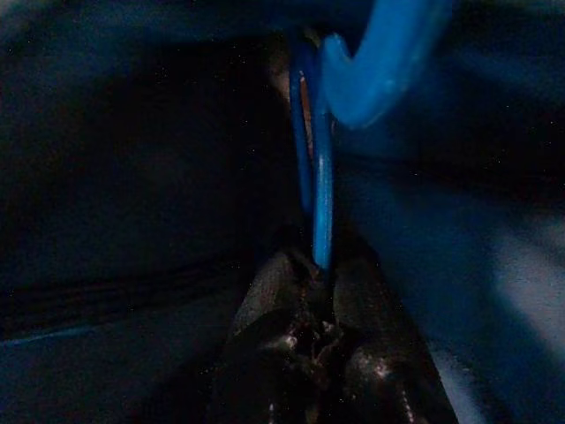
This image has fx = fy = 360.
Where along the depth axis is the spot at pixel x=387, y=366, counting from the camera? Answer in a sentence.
The spot at pixel x=387, y=366 sits about 5.5 centimeters away.
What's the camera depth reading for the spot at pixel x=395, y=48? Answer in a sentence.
The spot at pixel x=395, y=48 sits about 4.9 centimeters away.
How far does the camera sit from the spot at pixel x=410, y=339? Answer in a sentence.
The camera is 6.1 centimeters from the spot at pixel x=410, y=339.
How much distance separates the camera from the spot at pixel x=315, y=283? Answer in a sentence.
It's 7.1 centimeters away.
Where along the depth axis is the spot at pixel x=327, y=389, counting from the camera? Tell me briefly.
5.9 centimeters.
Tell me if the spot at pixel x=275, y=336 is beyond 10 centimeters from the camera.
No
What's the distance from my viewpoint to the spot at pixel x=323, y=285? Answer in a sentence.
I'd estimate 7.2 centimeters.
